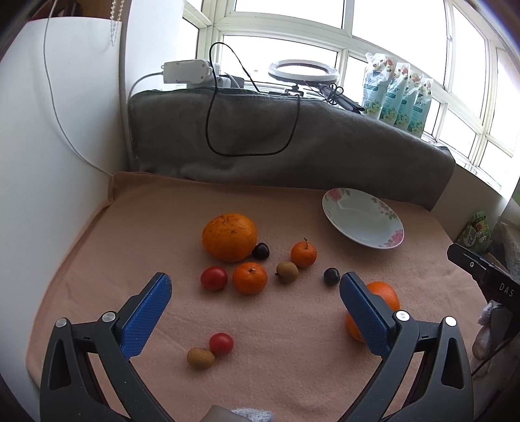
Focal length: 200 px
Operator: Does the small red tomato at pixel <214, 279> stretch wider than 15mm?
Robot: yes
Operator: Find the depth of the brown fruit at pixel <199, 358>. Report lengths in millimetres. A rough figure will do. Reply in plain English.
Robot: Maybe 146mm.
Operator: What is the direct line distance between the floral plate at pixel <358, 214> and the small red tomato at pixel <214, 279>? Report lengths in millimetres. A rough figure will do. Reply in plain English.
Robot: They're about 310mm apart.
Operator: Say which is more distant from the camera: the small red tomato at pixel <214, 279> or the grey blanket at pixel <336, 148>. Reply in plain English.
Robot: It would be the grey blanket.
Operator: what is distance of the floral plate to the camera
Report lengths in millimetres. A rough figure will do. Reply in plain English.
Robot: Roughly 375mm from the viewpoint.
